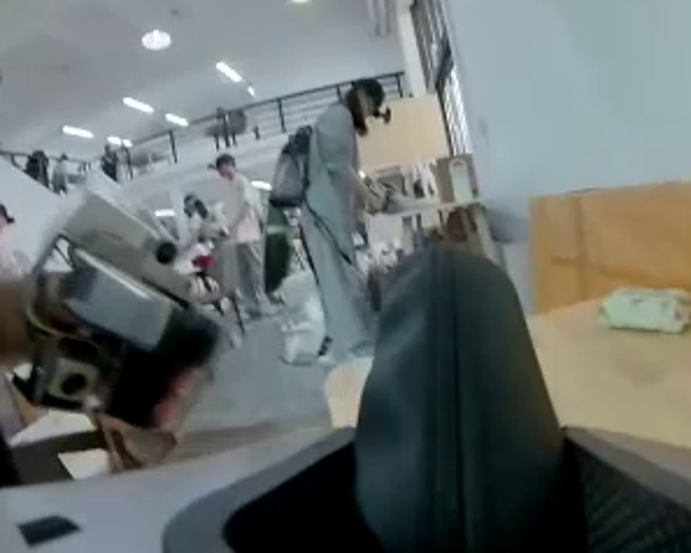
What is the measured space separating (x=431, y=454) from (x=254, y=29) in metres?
6.203

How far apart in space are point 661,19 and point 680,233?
480 millimetres

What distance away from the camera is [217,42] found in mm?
4870

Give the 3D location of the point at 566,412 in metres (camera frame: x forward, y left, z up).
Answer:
(0.379, -0.275, -0.186)

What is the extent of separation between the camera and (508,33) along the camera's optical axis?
48.53 inches

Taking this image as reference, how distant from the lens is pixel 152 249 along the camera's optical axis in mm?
237

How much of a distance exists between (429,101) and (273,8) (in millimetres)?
3402

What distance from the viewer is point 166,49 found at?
4746mm

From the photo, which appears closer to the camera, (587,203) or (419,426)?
(419,426)

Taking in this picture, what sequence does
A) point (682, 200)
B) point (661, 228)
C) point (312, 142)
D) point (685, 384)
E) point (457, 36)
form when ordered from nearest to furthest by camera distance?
1. point (685, 384)
2. point (682, 200)
3. point (661, 228)
4. point (312, 142)
5. point (457, 36)

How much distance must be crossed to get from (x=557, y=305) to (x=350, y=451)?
1292 mm

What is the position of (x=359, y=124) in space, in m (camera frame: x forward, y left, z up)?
(1.630, -0.042, 0.732)

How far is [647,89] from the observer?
1.771 feet

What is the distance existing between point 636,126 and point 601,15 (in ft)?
1.107

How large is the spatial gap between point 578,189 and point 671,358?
2.600ft

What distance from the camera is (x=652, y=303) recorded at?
45.5 centimetres

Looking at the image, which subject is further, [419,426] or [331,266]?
[331,266]

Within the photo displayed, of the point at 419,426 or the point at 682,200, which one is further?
the point at 682,200

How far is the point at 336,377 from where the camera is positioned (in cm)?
71.4

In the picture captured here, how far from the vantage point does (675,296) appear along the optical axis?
1.427 ft

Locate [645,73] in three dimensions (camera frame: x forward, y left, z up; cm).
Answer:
(53.0, -65.7, 48.1)

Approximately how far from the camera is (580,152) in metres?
0.909

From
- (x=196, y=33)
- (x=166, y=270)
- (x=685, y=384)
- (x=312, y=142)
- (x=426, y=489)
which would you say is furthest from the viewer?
(x=196, y=33)
